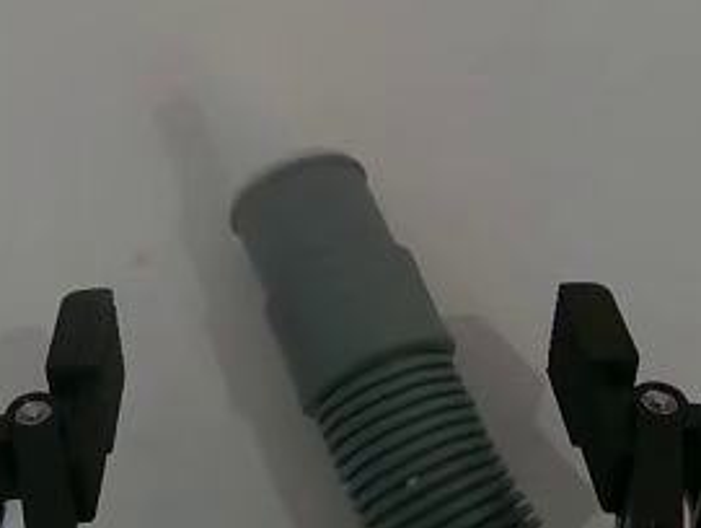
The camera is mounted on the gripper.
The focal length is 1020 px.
Any idea how far the spot at x=637, y=91 is from the spot at x=438, y=221?
A: 1.5 centimetres B: 2.9 centimetres C: 11.0 centimetres D: 5.6 centimetres
-> D
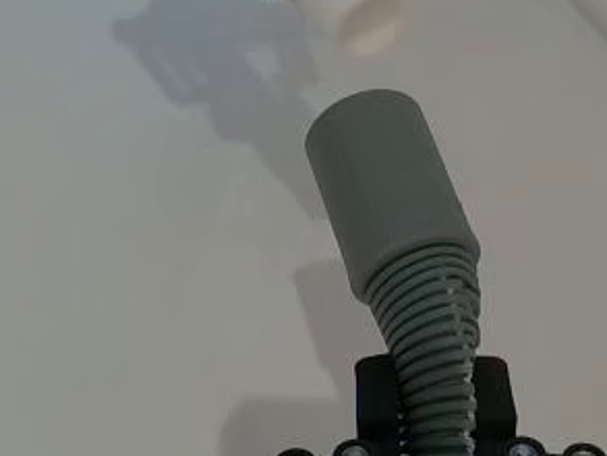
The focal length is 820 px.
Any idea how far the spot at x=139, y=355 is from the wider grey socket at x=386, y=193?
A: 49.2 centimetres B: 10.8 centimetres C: 17.9 centimetres D: 29.7 centimetres
-> C
